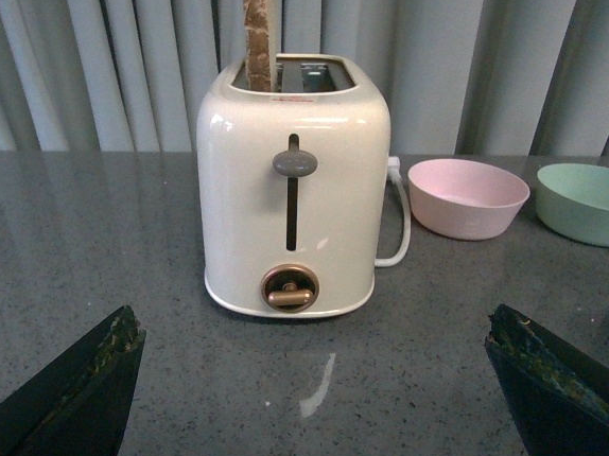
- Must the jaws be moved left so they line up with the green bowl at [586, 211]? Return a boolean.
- false
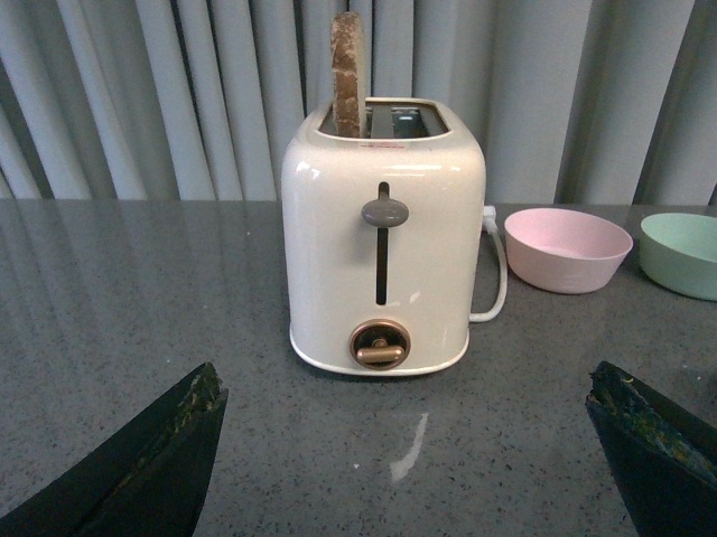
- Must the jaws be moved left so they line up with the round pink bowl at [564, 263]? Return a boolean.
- false
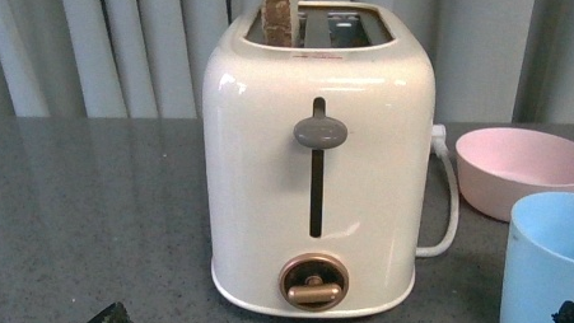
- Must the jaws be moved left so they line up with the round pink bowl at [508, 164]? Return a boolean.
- false
